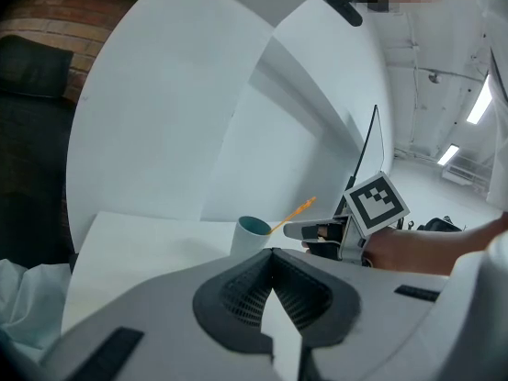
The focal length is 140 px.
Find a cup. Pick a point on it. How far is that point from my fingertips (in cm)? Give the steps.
Where the fingertips would meet: at (278, 247), depth ≈ 11.0 cm
Cup: at (251, 234), depth ≈ 25.5 cm
Ahead = object depth - fingertip depth = 25.5 - 11.0 = 14.5 cm
Right of the fingertips ≈ -4.1 cm
Down from the fingertips ≈ 4.4 cm
Distance = √(ahead² + right² + down²) = √(14.5² + (-4.1)² + 4.4²) = 15.7 cm
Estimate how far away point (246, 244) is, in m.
0.261
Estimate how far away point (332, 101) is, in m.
0.687
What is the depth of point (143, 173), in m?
0.280
